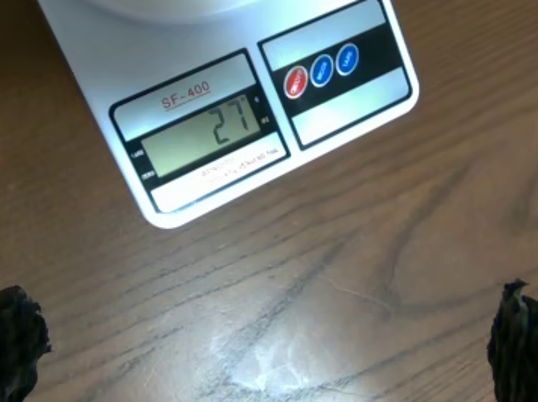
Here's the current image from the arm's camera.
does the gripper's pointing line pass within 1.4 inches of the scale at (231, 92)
yes

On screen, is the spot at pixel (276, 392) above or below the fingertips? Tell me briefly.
In the image, the spot at pixel (276, 392) is below the fingertips.

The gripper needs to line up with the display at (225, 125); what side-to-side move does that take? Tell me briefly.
Best guess: 0.8 inches left.

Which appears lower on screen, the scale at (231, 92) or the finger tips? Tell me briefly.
The finger tips are lower in the image.

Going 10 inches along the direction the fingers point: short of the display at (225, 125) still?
no

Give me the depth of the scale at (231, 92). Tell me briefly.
Somewhere near 8.8 inches.

